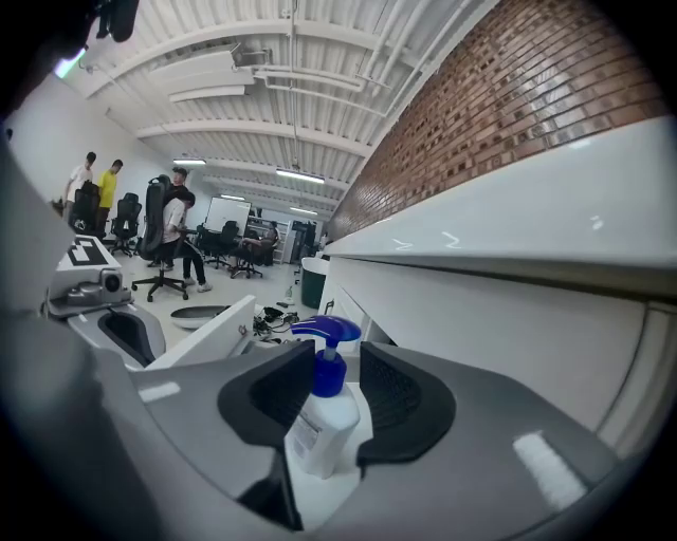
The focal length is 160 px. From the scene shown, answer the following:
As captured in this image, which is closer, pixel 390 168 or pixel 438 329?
pixel 438 329

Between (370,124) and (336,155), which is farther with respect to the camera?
(336,155)

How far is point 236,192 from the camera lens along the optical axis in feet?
14.03

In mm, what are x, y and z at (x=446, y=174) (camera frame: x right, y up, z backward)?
(566, 491, -680)

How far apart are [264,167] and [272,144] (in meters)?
0.94

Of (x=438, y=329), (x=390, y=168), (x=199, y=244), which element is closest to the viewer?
(x=438, y=329)

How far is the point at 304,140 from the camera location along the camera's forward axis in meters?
2.36

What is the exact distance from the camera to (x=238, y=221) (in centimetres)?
367.1

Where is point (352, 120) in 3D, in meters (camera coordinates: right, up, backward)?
(0.204, 2.262, -1.943)

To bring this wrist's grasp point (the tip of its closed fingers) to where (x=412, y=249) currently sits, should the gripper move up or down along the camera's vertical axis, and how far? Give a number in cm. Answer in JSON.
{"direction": "up", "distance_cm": 6.7}

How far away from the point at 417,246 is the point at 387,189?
1.59m

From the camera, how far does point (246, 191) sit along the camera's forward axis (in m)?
4.26

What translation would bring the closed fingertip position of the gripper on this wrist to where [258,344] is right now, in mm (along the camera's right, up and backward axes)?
(-124, -73, -122)

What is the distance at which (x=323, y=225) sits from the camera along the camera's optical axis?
4607 millimetres

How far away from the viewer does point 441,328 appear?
0.379 ft

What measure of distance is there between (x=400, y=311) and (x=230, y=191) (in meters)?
5.98

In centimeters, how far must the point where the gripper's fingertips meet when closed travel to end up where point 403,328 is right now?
10.1

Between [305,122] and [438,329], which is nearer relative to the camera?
[438,329]

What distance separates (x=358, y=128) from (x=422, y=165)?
197.2cm

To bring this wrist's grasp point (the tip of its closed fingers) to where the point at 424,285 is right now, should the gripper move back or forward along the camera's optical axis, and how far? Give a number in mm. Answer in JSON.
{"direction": "forward", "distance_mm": 42}

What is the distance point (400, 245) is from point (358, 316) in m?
0.21

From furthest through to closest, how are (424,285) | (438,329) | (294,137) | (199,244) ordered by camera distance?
1. (199,244)
2. (294,137)
3. (424,285)
4. (438,329)

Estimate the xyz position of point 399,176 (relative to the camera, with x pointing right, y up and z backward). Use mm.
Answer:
(522, 794, -1240)

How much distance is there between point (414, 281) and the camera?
165 mm

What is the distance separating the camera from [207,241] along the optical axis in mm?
3378

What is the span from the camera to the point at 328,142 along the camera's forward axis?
7.755 feet

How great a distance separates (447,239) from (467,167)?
2.701 feet
